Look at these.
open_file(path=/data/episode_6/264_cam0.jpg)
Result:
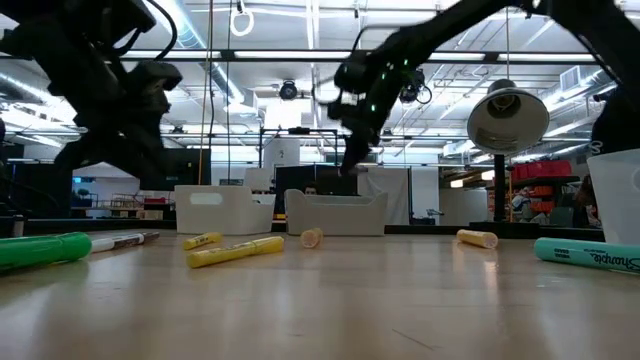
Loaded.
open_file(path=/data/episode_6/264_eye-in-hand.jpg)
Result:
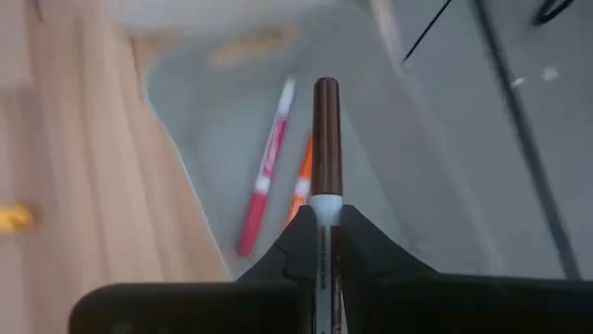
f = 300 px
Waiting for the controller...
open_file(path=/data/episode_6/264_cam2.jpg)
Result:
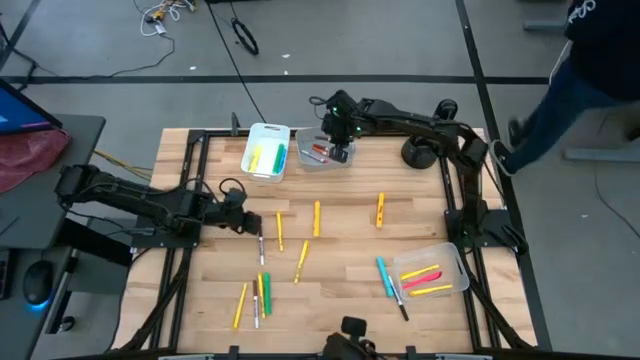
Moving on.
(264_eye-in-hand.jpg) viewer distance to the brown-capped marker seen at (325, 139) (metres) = 0.111
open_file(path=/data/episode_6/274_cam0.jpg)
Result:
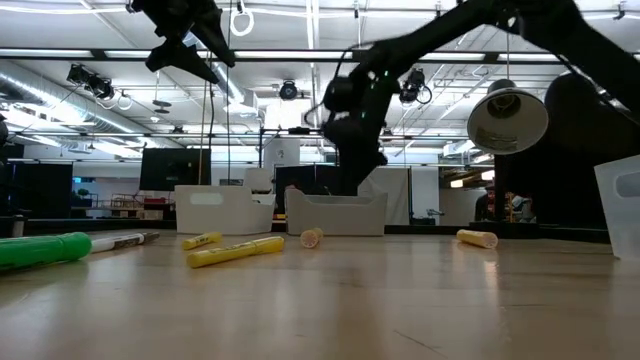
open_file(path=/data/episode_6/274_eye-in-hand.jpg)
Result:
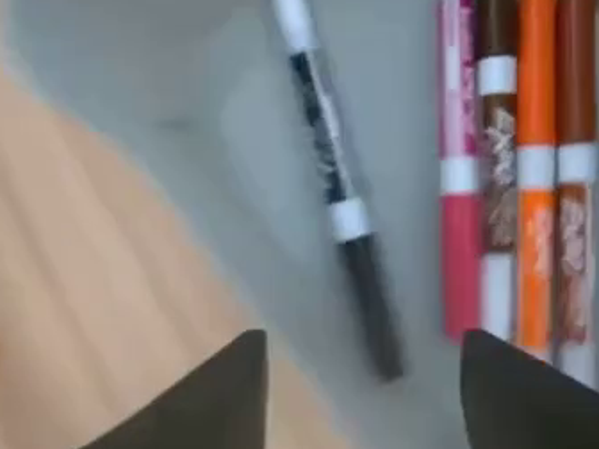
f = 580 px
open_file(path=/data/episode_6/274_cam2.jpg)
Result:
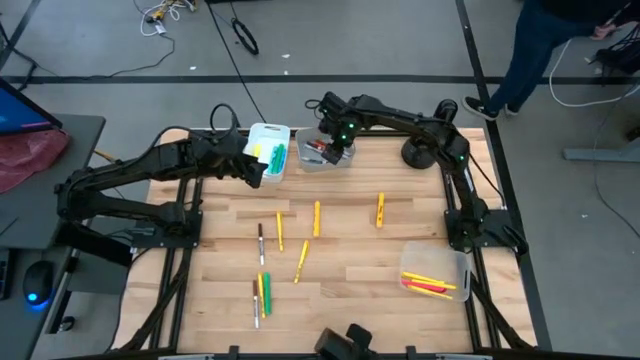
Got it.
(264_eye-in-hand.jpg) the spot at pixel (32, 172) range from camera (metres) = 0.209
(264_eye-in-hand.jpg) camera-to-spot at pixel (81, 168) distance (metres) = 0.214
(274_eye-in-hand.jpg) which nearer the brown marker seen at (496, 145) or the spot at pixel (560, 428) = spot at pixel (560, 428)
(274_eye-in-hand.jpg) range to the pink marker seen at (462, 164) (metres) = 0.171
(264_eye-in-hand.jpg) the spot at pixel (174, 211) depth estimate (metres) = 0.218
